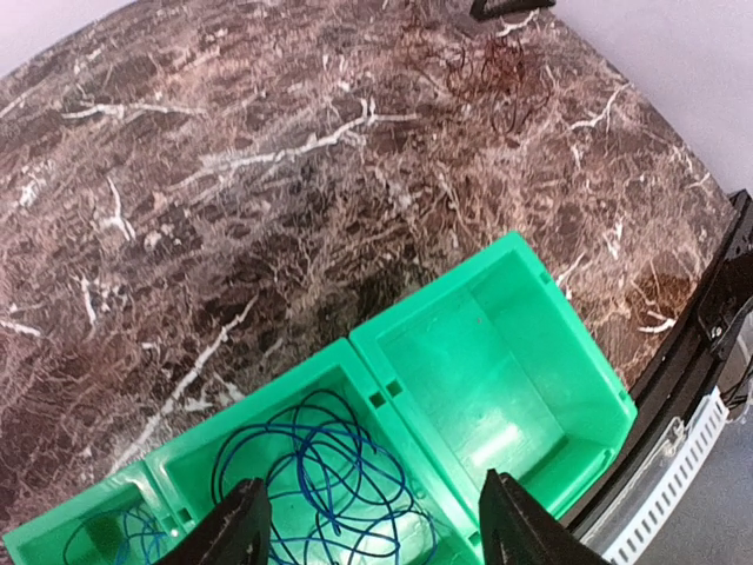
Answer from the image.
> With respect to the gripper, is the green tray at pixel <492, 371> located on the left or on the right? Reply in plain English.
Right!
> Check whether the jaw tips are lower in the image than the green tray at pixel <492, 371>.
Yes.
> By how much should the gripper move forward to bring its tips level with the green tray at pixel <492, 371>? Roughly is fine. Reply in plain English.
Something like 17 centimetres.
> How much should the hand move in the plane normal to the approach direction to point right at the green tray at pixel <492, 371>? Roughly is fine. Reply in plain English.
The gripper should go 9 centimetres right and 8 centimetres down.
